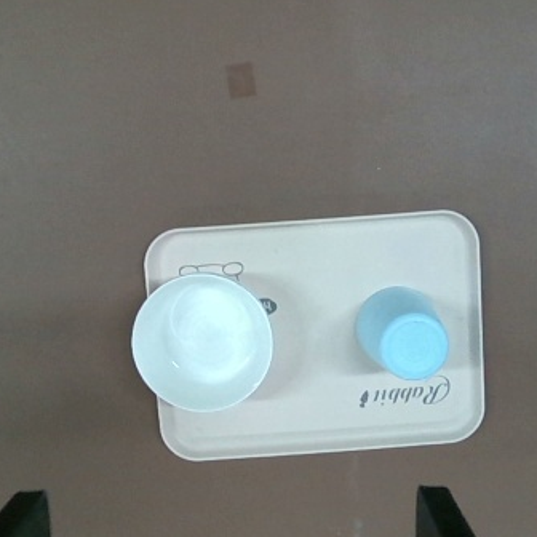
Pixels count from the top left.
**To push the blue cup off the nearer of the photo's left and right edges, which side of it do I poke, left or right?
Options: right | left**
left

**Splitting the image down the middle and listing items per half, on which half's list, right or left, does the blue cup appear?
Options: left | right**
right

